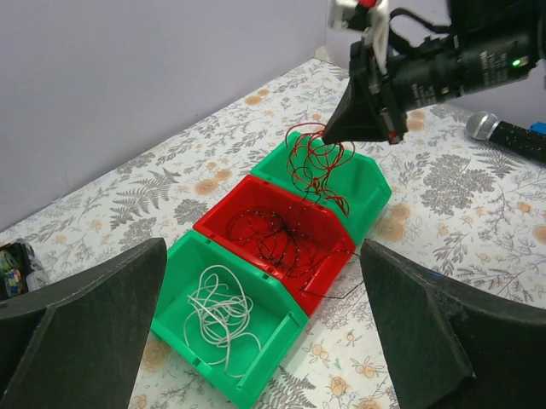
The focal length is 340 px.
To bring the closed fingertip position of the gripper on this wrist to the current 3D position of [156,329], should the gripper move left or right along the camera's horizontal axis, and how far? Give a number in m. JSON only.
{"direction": "left", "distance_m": 0.116}

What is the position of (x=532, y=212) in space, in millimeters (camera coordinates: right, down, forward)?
(403, 7, 500)

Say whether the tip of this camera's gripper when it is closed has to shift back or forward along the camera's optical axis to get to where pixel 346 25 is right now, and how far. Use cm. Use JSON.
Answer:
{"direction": "forward", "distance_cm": 12.6}

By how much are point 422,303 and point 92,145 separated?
63.7 centimetres

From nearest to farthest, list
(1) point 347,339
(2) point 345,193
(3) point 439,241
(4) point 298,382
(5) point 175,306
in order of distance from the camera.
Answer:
1. (4) point 298,382
2. (1) point 347,339
3. (5) point 175,306
4. (3) point 439,241
5. (2) point 345,193

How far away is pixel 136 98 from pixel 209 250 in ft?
1.209

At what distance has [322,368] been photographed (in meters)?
0.379

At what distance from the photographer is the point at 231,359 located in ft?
1.277

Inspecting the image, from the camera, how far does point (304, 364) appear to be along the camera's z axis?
38.4 cm

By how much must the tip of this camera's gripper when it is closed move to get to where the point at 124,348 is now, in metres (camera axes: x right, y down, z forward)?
(-0.044, 0.027, -0.043)

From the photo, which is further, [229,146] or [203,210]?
[229,146]

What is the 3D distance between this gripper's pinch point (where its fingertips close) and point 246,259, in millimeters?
247

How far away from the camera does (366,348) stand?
389 mm

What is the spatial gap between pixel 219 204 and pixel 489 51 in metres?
0.331

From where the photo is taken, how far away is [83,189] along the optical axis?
61.9 centimetres

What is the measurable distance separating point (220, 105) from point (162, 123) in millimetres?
151

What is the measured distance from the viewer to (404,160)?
23.56 inches

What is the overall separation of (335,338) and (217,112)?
552mm

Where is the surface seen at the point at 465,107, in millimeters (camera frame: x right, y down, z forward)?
(417, -209, 693)

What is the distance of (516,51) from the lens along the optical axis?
0.267m

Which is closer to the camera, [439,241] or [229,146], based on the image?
[439,241]

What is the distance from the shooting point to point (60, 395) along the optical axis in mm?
76

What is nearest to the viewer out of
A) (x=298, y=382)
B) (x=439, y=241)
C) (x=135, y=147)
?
(x=298, y=382)

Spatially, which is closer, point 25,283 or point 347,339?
point 347,339

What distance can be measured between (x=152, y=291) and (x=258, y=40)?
748mm

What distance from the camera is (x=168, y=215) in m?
0.557

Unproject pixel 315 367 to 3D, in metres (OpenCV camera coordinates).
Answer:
(0.056, 0.183, 0.380)
